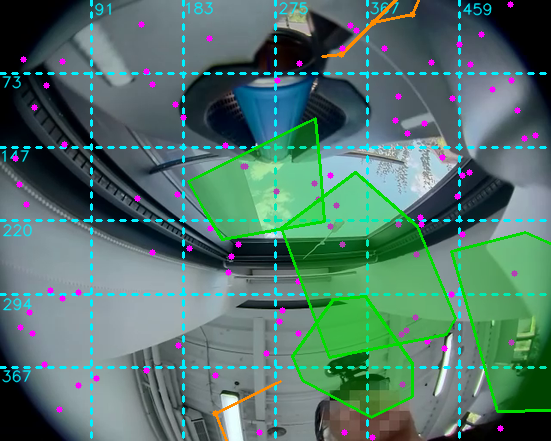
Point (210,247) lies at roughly 0.382 meters from the camera.
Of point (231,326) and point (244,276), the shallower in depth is point (244,276).
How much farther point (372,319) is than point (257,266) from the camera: 0.639 meters.
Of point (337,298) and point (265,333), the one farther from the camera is point (265,333).
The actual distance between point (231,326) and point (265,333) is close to 0.407 meters.
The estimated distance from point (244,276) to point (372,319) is 1.703 meters.
